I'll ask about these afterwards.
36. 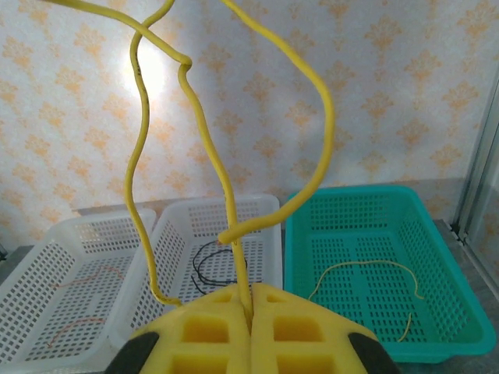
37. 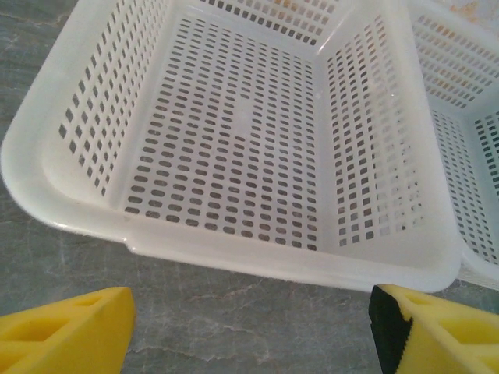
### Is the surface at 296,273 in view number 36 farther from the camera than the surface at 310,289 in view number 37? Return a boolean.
True

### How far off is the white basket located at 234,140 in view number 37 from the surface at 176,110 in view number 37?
6.1 cm.

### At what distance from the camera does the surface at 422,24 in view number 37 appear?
38.9 cm.

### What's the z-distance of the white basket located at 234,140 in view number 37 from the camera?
29.7 cm.

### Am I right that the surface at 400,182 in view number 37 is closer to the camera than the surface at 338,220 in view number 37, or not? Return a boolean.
True

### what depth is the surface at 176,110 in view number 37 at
28.9 cm.

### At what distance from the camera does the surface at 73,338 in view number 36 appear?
56.6 cm.

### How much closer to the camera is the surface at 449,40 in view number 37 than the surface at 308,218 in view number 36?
28.3 cm.

